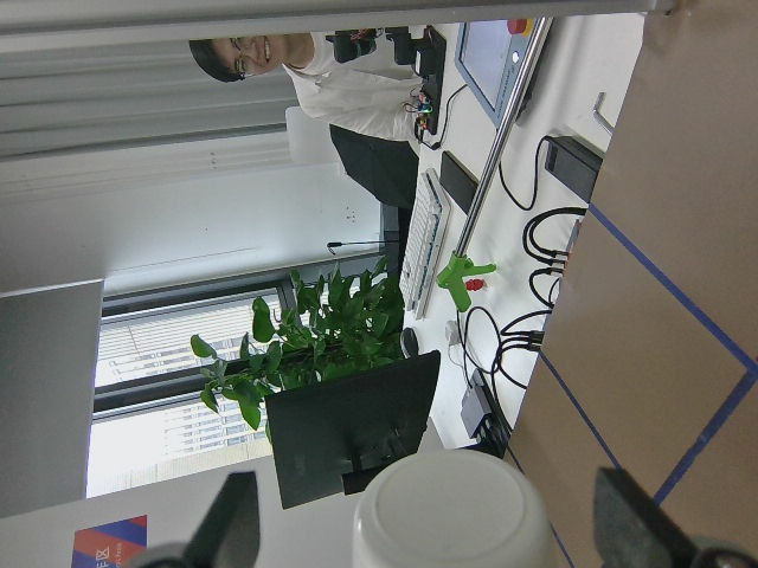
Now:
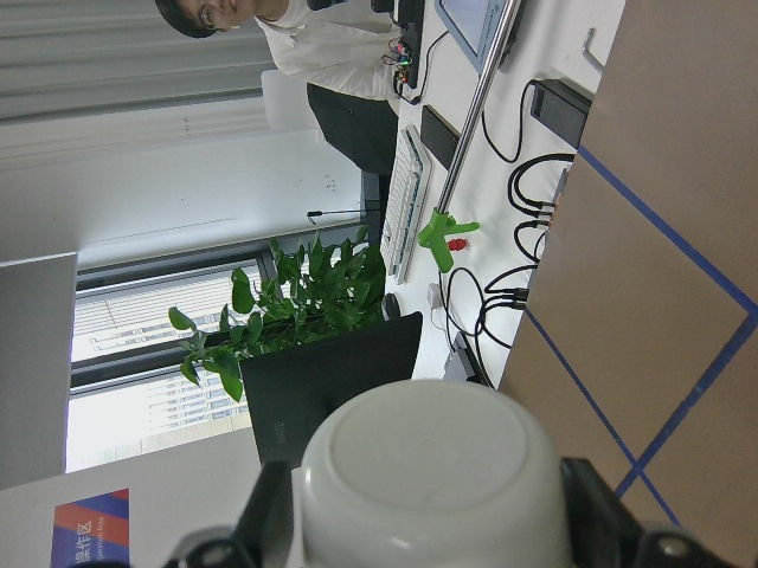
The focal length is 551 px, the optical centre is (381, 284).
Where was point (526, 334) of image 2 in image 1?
[540, 376]
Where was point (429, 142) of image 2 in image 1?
[448, 186]
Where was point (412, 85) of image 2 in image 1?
[432, 132]
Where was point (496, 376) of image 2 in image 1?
[512, 415]
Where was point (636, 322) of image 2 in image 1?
[645, 372]
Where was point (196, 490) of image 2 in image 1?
hidden
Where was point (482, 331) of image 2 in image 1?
[499, 371]
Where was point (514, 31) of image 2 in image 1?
[530, 90]
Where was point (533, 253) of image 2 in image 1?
[547, 299]
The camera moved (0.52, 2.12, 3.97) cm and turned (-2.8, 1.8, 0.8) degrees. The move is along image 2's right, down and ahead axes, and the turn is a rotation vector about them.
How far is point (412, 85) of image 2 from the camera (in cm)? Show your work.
Same point in image 1: (432, 132)
Lens distortion: small
Corrected for the turn = (432, 132) rotated by (2.8, -1.8, -0.8) degrees = (413, 102)
Shift in y = 102 - 85 = 17 px
Pixels from centre = 102 - 284 = -182 px
Depth = (focal length * move down - pixels from centre * move ahead) / shift = (551 * 2.12 - (-182) * 3.97) / 17 = (1168.12 - (-722.54)) / 17 = 1890.66 / 17 = 111.2 cm
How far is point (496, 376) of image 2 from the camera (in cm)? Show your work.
Same point in image 1: (512, 415)
Lens distortion: small
Corrected for the turn = (512, 415) rotated by (2.8, -1.8, -0.8) degrees = (494, 384)
Shift in y = 384 - 376 = 8 px, too small to triangulate
Depth by eye ≈ 98.8 cm
